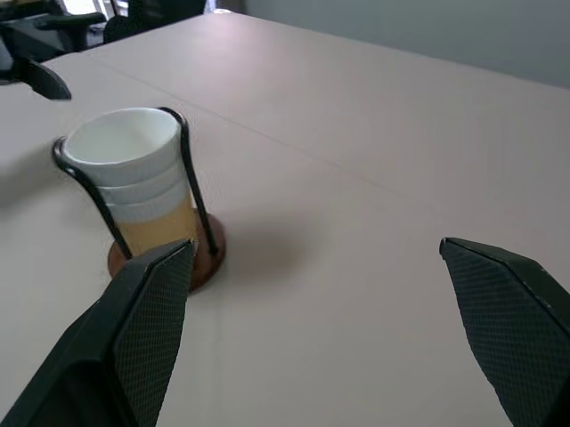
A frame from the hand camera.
**Between the point at [335, 150] and the point at [443, 251], what's closest to the camera?**
The point at [443, 251].

**From the point at [335, 150], how far is the point at [353, 194]? A rough figure will do. Spell it out.**
Eight centimetres.

**Given the point at [372, 196] and the point at [542, 362], return the one farther from the camera.**
The point at [372, 196].

**Could you check which is nearer to the camera, the point at [96, 197] or the point at [353, 194]?**
The point at [96, 197].

**Depth to the point at [212, 277], please. A rough figure will do. Spell it out.**
Thirty centimetres.

**Distance between the point at [542, 362] and the point at [212, 277] please
A rough figure will do. Spell it out.**
Twenty-six centimetres.

